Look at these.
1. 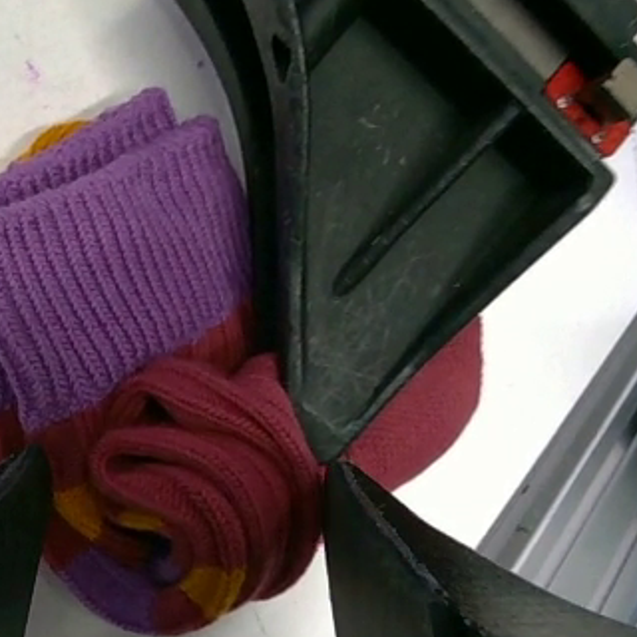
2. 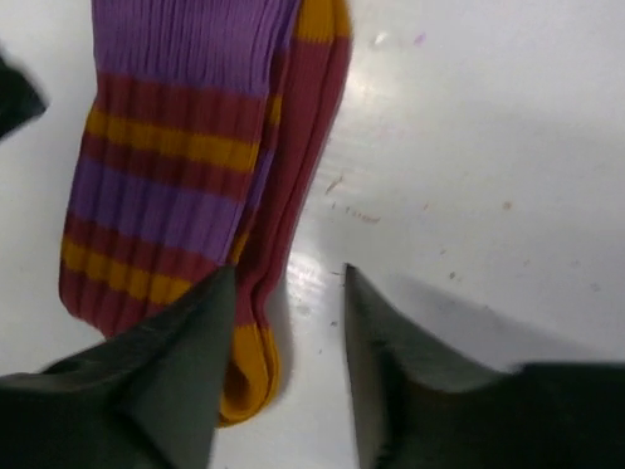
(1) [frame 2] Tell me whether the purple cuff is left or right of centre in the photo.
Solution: left
